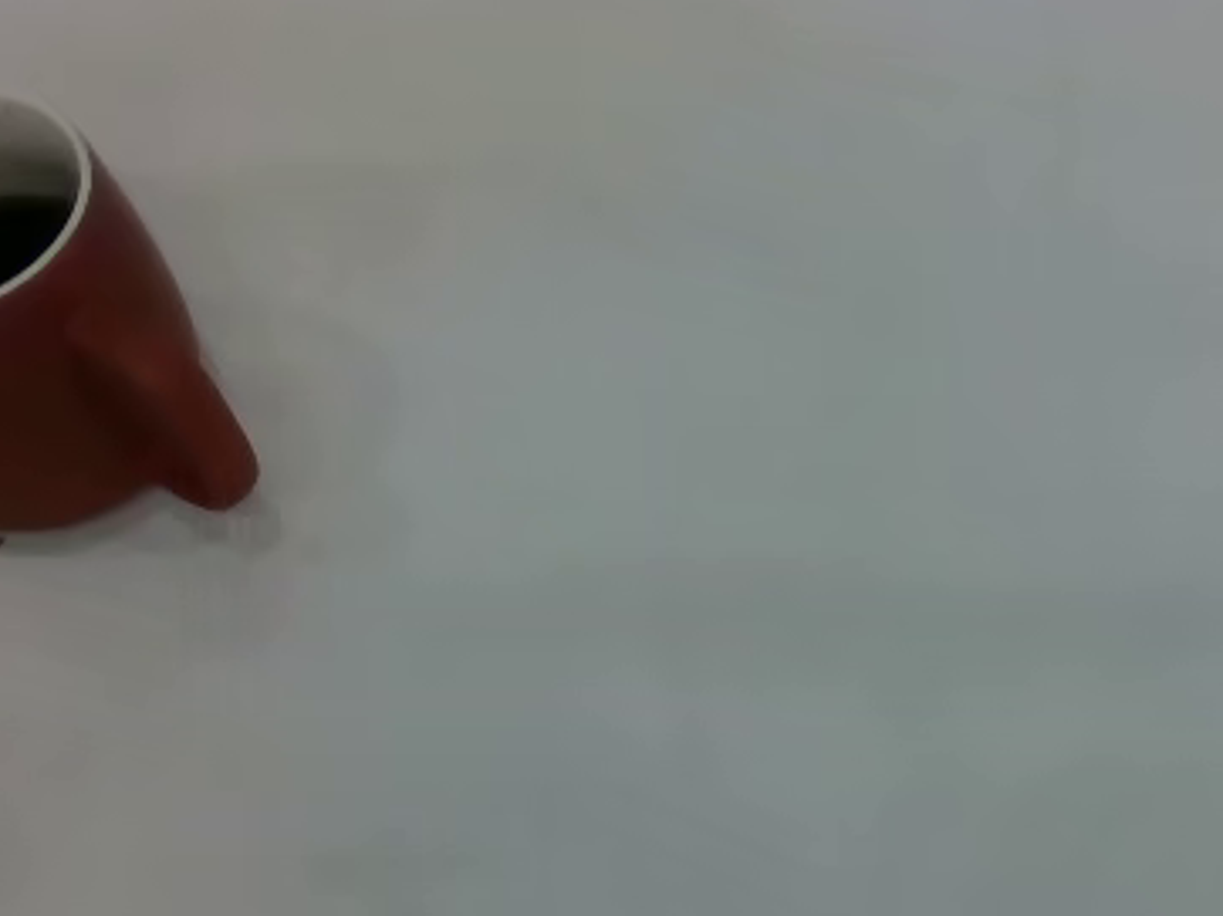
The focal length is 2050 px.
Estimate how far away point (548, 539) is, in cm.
57.5
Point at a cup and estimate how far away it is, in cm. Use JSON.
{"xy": [45, 397], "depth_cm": 53.8}
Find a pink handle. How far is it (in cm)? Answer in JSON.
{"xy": [150, 373], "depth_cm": 54.0}
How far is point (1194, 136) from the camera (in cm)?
64.9
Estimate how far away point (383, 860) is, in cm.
52.8
